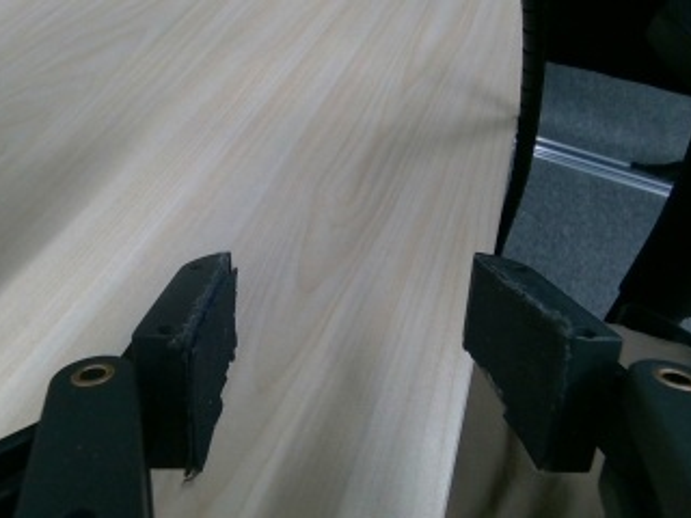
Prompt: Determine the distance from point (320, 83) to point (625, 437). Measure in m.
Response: Roughly 0.245 meters.

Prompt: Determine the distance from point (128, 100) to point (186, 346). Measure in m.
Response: Roughly 0.219 meters.

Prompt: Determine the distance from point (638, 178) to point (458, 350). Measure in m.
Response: Roughly 1.323 meters.

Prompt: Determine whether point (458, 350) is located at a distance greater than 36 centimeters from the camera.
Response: No.

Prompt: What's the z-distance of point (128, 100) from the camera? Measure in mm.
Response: Roughly 242 millimeters.

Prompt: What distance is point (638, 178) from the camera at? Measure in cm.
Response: Roughly 126.6 centimeters.

